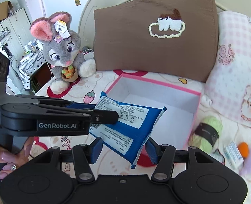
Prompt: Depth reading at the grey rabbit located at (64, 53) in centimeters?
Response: 48.6cm

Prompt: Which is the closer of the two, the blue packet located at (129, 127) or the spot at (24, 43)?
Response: The blue packet located at (129, 127)

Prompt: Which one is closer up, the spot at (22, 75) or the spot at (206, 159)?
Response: The spot at (206, 159)

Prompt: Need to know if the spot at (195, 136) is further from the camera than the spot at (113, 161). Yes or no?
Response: No

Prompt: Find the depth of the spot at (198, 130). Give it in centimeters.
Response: 28.6cm

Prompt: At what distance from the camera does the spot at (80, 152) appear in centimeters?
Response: 7.8cm

